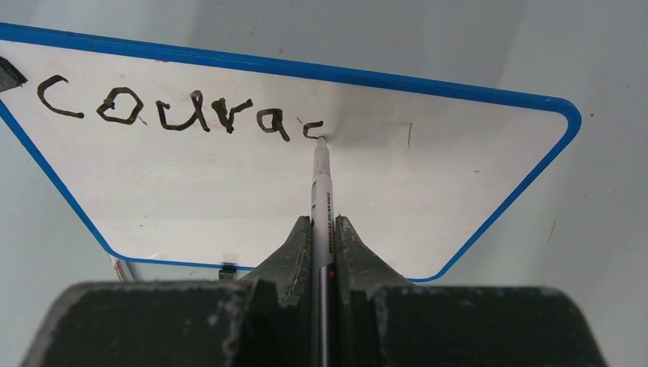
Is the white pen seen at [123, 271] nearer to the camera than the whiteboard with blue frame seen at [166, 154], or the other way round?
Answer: The whiteboard with blue frame
